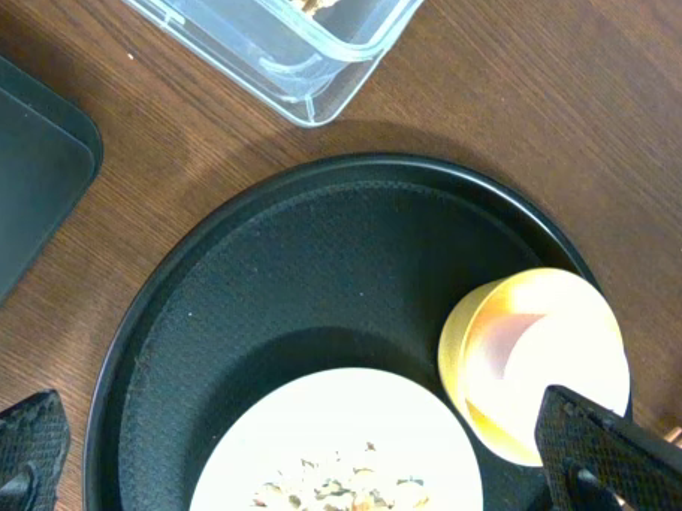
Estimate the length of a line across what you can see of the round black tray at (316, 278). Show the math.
Physical span ≈ 30.2 cm
Edges: (95, 399), (541, 214)
Apparent span = √((541 - 95)² + (399 - 214)²) = 483 px
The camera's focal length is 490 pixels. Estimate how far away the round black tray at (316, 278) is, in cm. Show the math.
Depth = focal length · physical span / apparent span = 490 · 30.2 / 483 = 30.6 cm
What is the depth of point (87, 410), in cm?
27.4
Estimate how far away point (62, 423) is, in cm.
9.5
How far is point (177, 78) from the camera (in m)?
0.29
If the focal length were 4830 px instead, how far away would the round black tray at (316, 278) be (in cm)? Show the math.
Depth = focal length · physical span / apparent span = 4830 · 30.2 / 483 = 302.0 cm
